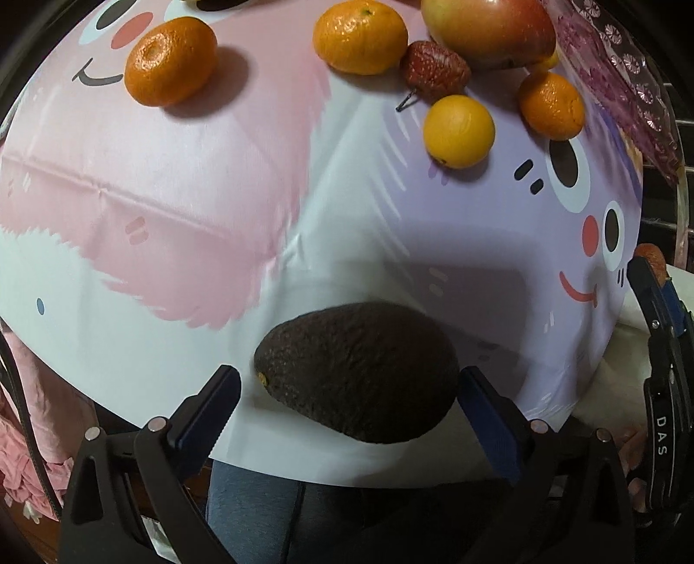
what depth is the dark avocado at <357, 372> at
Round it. 9 cm
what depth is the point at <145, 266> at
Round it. 10 cm
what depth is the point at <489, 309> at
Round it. 14 cm
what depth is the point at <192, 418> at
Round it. 7 cm
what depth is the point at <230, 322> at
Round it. 12 cm
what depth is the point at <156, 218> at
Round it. 10 cm
